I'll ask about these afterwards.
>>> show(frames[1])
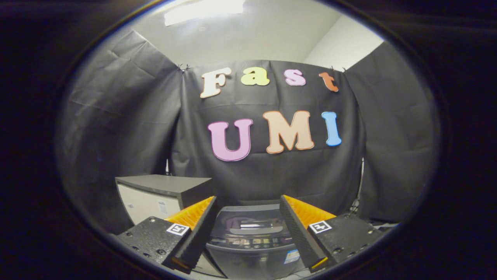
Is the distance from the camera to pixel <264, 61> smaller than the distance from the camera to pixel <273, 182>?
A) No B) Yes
A
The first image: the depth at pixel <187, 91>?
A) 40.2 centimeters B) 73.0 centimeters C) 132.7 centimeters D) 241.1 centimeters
B
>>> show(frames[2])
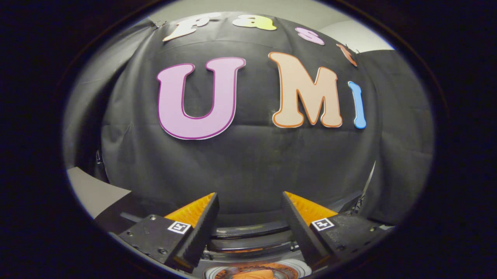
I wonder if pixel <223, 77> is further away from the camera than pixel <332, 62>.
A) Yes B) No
B
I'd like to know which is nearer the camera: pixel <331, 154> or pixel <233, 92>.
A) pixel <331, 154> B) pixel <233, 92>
B
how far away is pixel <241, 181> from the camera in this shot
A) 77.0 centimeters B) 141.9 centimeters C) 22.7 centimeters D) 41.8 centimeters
D
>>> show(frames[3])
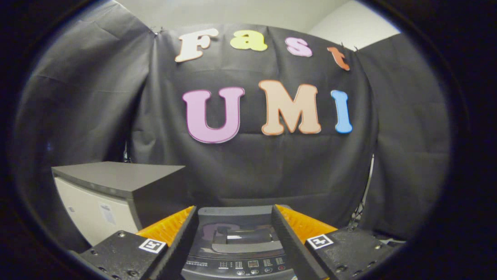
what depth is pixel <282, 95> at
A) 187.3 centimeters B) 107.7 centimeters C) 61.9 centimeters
C
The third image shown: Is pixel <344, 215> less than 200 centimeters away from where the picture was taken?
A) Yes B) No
A
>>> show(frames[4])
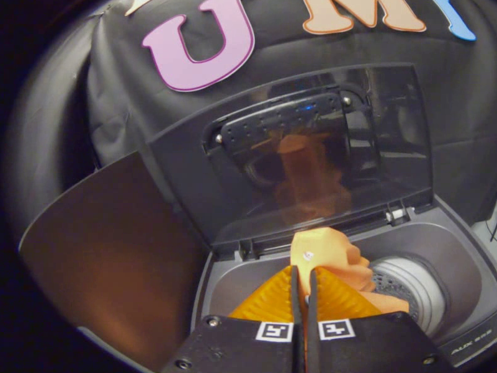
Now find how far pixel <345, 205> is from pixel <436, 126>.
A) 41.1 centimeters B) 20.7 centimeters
A
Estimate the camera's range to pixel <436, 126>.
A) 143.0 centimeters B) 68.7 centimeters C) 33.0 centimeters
C
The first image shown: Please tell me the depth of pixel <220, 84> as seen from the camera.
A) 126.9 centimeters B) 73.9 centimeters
B
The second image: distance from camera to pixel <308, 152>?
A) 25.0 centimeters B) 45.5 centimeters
B
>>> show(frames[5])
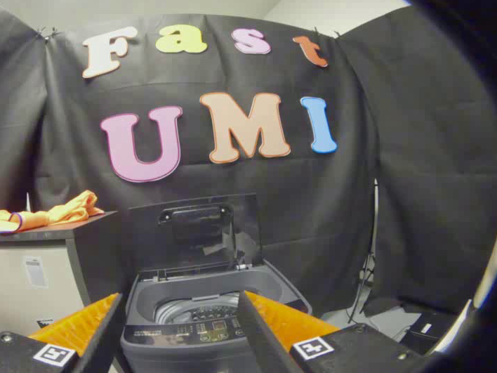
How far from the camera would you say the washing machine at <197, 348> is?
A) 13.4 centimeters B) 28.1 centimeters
B
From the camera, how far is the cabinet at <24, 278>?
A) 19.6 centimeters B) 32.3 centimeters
A
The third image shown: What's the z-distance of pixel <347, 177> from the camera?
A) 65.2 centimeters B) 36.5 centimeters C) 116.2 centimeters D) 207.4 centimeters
A
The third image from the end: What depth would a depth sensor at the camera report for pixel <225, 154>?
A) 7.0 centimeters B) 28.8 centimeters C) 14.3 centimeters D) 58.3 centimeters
D
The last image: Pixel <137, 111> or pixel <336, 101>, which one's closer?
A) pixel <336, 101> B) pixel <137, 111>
B
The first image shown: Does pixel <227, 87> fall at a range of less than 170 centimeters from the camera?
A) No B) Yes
B
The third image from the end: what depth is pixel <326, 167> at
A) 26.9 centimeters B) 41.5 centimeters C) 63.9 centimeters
C
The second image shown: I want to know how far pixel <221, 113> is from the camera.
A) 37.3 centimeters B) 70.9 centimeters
A
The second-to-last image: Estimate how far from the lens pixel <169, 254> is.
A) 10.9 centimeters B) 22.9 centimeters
B
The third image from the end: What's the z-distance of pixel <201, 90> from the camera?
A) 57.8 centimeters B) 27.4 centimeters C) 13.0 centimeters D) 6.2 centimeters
A
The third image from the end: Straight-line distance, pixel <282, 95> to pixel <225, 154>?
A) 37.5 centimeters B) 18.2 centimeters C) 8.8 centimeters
A
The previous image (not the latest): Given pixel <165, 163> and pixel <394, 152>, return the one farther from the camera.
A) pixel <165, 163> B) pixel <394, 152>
A
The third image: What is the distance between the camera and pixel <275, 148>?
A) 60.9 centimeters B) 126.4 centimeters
A
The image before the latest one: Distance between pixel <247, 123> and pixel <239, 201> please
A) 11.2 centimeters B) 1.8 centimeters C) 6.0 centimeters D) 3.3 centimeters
A
